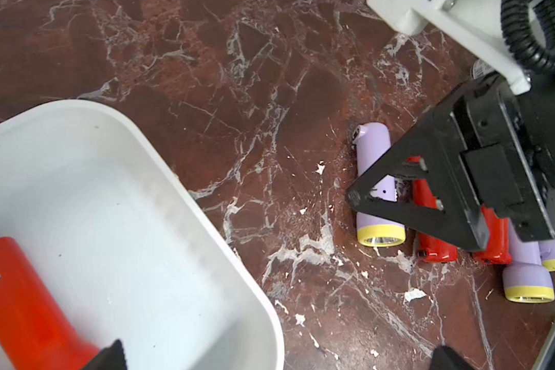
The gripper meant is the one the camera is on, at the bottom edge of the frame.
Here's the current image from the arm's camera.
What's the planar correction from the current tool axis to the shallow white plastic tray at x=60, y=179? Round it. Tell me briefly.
It's 0.18 meters to the left and 0.05 meters down.
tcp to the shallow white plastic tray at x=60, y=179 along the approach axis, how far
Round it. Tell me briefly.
0.19 meters more.
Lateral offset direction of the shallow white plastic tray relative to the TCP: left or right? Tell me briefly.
Left!
